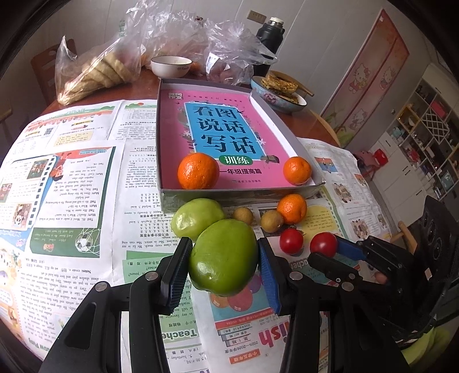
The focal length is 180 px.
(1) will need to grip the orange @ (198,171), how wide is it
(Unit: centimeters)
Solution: Roughly 4.2 cm.
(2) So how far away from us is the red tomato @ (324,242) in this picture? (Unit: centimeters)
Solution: Roughly 15.1 cm.
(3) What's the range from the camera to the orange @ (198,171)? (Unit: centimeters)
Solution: Roughly 16.5 cm.
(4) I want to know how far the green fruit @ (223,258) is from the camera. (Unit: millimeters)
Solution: Roughly 94 mm.
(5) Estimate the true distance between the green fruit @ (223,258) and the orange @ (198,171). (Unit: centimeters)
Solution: Roughly 9.5 cm.
